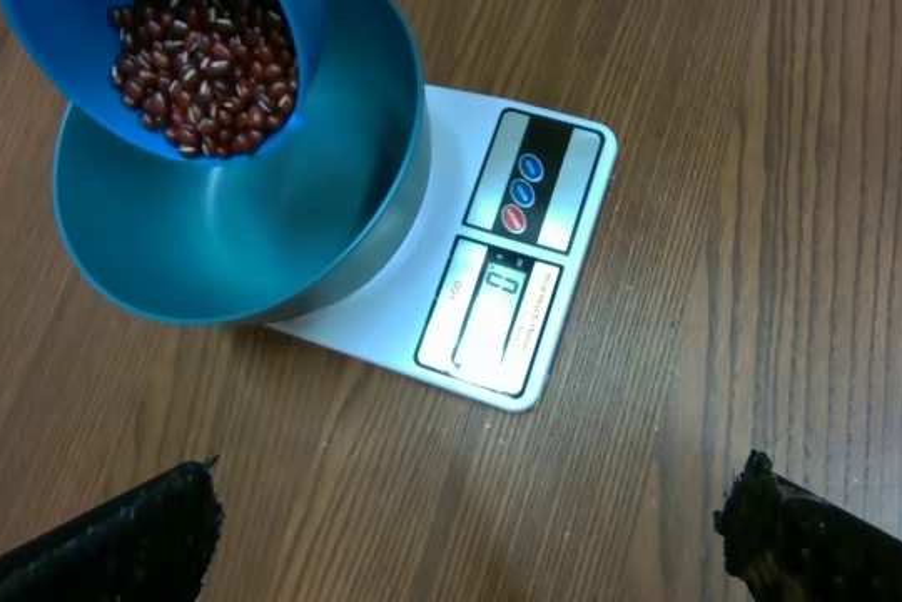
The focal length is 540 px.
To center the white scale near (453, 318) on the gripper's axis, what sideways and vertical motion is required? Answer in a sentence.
The in-plane displacement from the gripper axis to the white scale near (453, 318) amounts to 1.4 cm to the left and 5.1 cm down.
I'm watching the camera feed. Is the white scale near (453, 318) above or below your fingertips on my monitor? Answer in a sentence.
The white scale near (453, 318) appears above the fingertips in the image.
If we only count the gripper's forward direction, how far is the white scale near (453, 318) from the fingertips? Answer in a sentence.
Along where the gripper points, the separation between its tips and the white scale near (453, 318) is 16.3 cm.
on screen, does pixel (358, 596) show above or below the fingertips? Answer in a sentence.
In the image, pixel (358, 596) is below the fingertips.
